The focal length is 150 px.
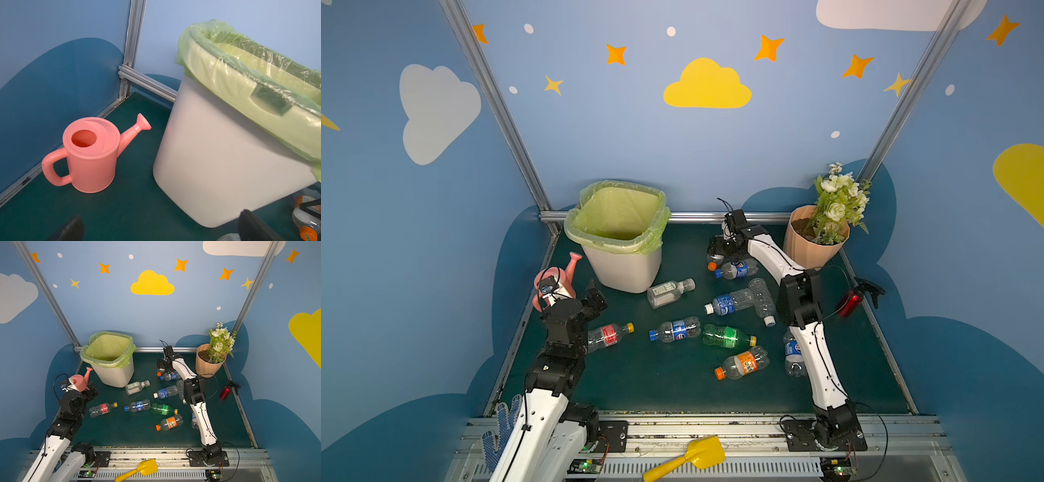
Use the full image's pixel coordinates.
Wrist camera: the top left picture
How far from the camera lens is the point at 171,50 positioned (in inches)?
19.64

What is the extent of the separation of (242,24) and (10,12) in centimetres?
46.3

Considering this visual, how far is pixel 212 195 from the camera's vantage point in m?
0.25

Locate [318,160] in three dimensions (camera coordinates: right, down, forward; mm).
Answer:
(136, 32, 131)

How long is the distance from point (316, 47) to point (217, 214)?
0.43 metres

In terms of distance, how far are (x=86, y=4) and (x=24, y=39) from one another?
14.1cm

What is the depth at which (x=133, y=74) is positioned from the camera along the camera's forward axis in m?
0.53

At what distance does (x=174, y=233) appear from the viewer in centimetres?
29.9

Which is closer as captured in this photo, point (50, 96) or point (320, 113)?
point (320, 113)

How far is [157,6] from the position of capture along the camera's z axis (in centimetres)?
45.7

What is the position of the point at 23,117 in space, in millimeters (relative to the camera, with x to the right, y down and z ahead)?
(-249, -6, 276)

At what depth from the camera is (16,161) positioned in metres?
0.29

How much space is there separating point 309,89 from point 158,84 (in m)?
0.38

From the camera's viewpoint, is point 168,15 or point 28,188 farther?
point 168,15

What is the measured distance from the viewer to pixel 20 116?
0.27 meters

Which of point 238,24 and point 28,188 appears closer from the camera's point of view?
point 28,188

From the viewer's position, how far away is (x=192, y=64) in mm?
173

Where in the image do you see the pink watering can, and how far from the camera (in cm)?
(92,162), 24.5 cm
